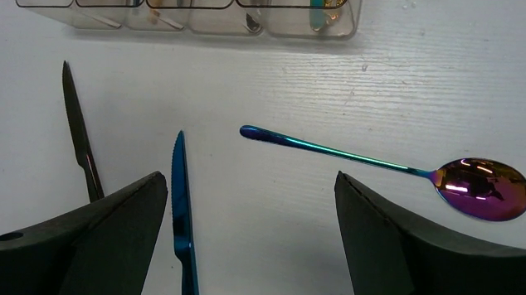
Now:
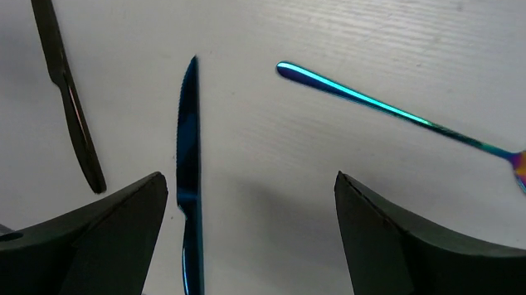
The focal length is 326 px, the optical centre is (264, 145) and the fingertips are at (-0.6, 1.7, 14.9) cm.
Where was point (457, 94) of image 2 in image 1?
[376, 132]
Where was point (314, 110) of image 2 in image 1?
[272, 159]
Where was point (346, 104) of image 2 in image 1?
[295, 152]
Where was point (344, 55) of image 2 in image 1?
[288, 114]
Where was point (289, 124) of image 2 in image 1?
[255, 174]
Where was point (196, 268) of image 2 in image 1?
out of view
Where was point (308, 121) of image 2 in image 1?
[269, 169]
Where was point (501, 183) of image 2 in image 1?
[427, 198]
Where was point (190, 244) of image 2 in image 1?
[188, 290]
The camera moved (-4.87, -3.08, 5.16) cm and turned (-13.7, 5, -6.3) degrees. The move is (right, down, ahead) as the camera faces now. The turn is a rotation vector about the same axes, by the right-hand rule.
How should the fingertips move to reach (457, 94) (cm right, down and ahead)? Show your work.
Same point in image 1: (376, 132)
Lens distortion: small
Without the rotation = (376, 132) rotated by (13.7, -5, 6.3) degrees = (353, 64)
Disparity in x = 353 - 457 = -104 px
Pixels from centre = 353 - 264 = 89 px
Depth = (focal length * move right - pixels from centre * move ahead) / disparity = (326 * (-4.87) - 89 * 5.16) / (-104) = (-1587.62 - 459.24) / (-104) = -2046.86 / (-104) = 19.7 cm
Right of the camera = (x - centre x) * depth / focal length = (457 - 264) * 19.7 / 326 = 11.7 cm
Down from the camera = (y - centre y) * depth / focal length = (94 - 145) * 19.7 / 326 = -3.1 cm
From the fingertips = (right, down, depth) - fingertips = (11.7, -3.1, 19.7) - (-0.6, 1.7, 14.9) = (12.3, -4.8, 4.8) cm
Between the fingers? no
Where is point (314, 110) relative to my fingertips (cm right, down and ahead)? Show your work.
Same point in image 1: (272, 159)
Lens distortion: small
Without the rotation = (272, 159) rotated by (13.7, -5, 6.3) degrees = (246, 79)
Disparity in x = 246 - 314 = -68 px
Pixels from centre = 246 - 264 = -18 px
Depth = (focal length * move right - pixels from centre * move ahead) / disparity = (326 * (-4.87) - (-18) * 5.16) / (-68) = (-1587.62 - (-92.88)) / (-68) = -1494.74 / (-68) = 22.0 cm
Right of the camera = (x - centre x) * depth / focal length = (314 - 264) * 22.0 / 326 = 3.4 cm
Down from the camera = (y - centre y) * depth / focal length = (110 - 145) * 22.0 / 326 = -2.4 cm
From the fingertips = (right, down, depth) - fingertips = (3.4, -2.4, 22.0) - (-0.6, 1.7, 14.9) = (4.0, -4.1, 7.1) cm
Between the fingers? no
